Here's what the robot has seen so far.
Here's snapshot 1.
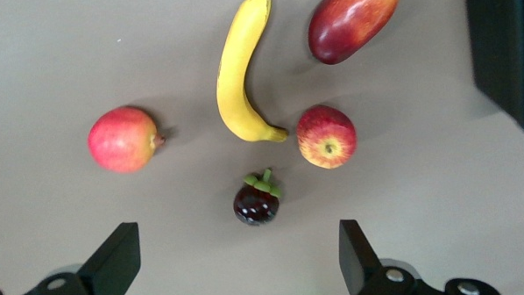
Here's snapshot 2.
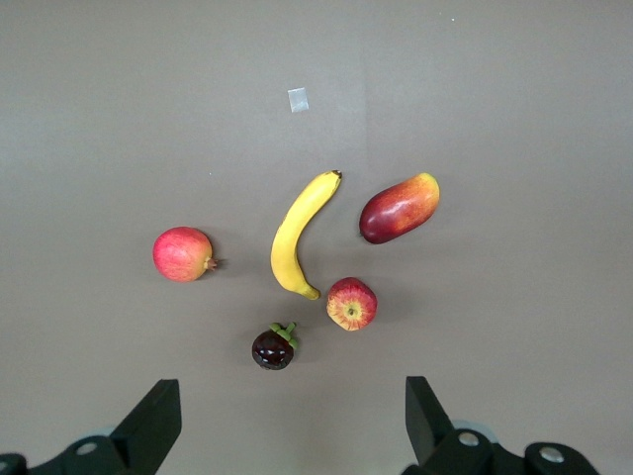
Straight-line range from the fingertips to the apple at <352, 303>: 0.36 m.
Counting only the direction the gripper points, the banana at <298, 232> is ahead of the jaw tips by 0.38 m.
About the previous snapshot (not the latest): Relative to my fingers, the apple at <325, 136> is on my right.
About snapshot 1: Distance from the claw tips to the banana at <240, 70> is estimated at 0.24 m.
